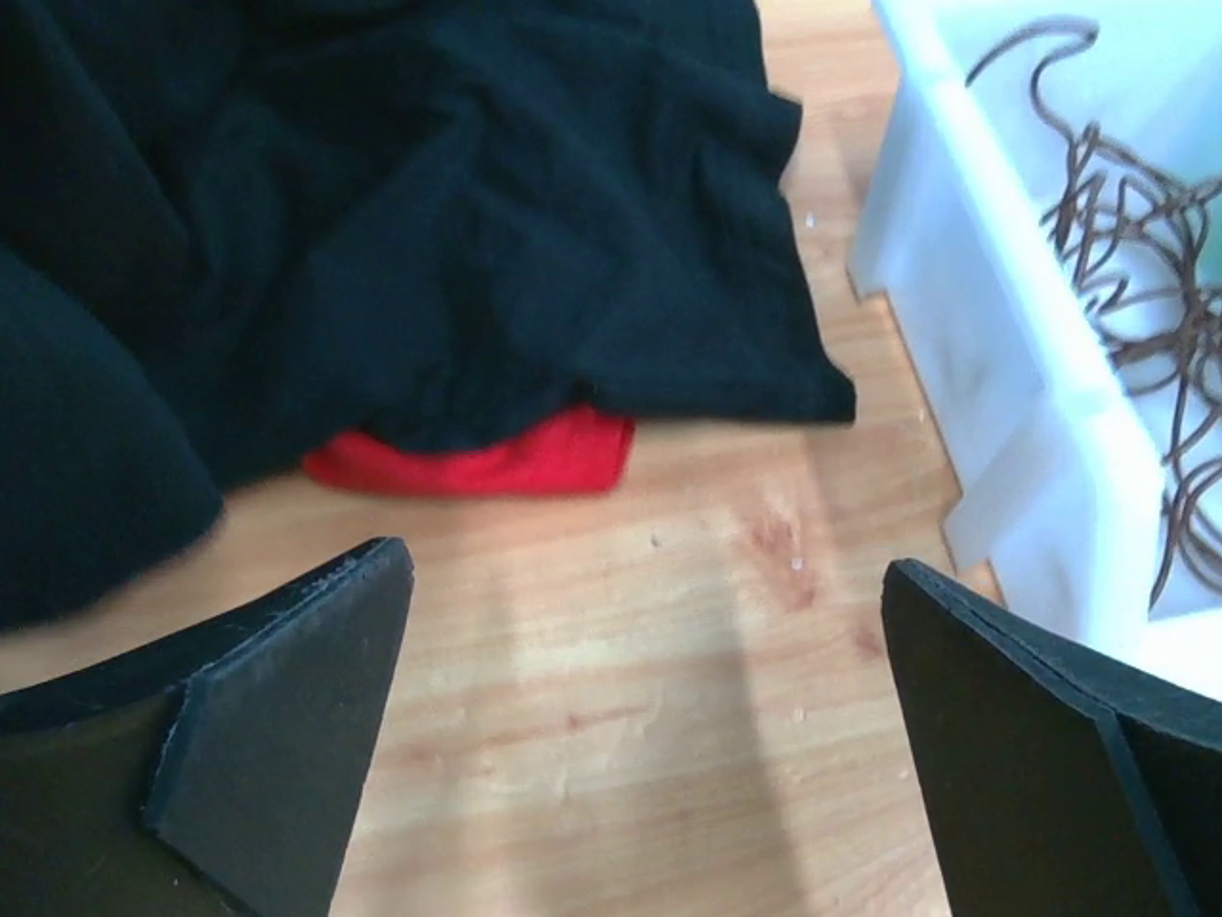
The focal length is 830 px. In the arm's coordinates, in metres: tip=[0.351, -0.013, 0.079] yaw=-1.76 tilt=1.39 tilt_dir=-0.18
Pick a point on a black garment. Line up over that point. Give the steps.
Black garment: pixel (228, 228)
Spot straight below the gripper: (660, 669)
Gap right in the picture ~ -0.121 m
Gap up in the picture ~ 0.111 m
Picture right, in the arm's axes = (cos(yaw), sin(yaw)) = (cos(-1.76), sin(-1.76)) = (-0.188, -0.982)
Picture up, in the arm's axes = (-sin(yaw), cos(yaw)) = (0.982, -0.188)
Move = gap right * picture right + gap up * picture up = -0.121 * (-0.188, -0.982) + 0.111 * (0.982, -0.188) = (0.132, 0.098) m
Target = tip + move = (0.351, -0.013) + (0.132, 0.098) = (0.483, 0.085) m
Length of the move = sqrt(0.132**2 + 0.098**2) = 0.164 m
Lined up to begin with (within 0.02 m)? 0.164 >= 0.02, so no
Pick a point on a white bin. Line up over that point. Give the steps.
White bin: pixel (1194, 65)
Spot straight below the gripper: (660, 669)
Gap right in the picture ~ 0.150 m
Gap up in the picture ~ 0.155 m
Picture right, in the arm's axes = (cos(yaw), sin(yaw)) = (cos(-1.76), sin(-1.76)) = (-0.188, -0.982)
Picture up, in the arm's axes = (-sin(yaw), cos(yaw)) = (0.982, -0.188)
Move = gap right * picture right + gap up * picture up = 0.150 * (-0.188, -0.982) + 0.155 * (0.982, -0.188) = (0.124, -0.176) m
Target = tip + move = (0.351, -0.013) + (0.124, -0.176) = (0.475, -0.189) m
Length of the move = sqrt(0.124**2 + (-0.176)**2) = 0.215 m
Lined up to begin with (within 0.02 m)? 0.215 >= 0.02, so no
